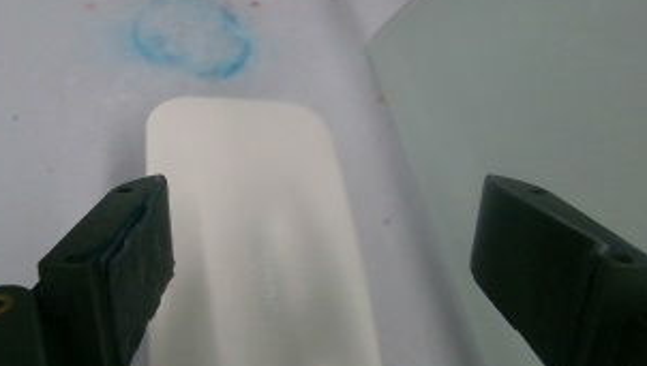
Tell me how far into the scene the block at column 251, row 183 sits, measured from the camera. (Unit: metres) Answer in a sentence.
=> The range from the camera to the block at column 251, row 183 is 0.146m.
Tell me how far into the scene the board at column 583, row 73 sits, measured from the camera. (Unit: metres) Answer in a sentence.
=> The range from the camera to the board at column 583, row 73 is 0.151m.
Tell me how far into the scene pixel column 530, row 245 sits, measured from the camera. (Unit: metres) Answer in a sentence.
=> The range from the camera to pixel column 530, row 245 is 0.085m.
